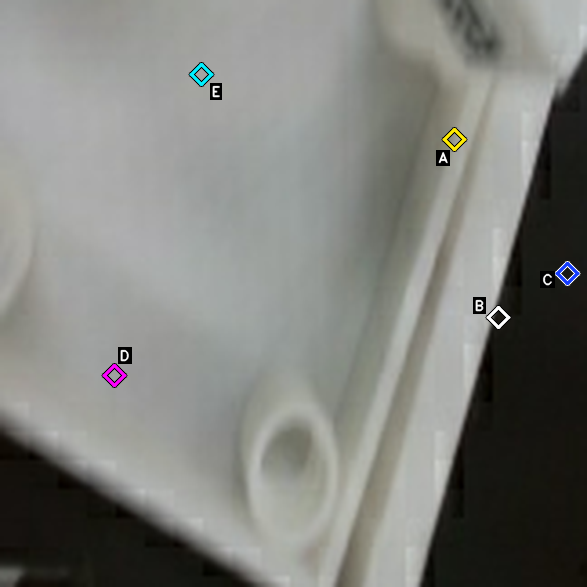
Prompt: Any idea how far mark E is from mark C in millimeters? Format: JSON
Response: {"answer_mm": 151}

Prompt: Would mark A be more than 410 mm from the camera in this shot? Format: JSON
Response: {"answer": false}

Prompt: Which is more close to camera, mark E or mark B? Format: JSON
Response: {"answer": "mark E"}

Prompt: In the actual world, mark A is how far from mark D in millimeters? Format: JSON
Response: {"answer_mm": 125}

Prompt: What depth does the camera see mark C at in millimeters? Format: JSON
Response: {"answer_mm": 231}

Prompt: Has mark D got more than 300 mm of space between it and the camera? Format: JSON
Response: {"answer": false}

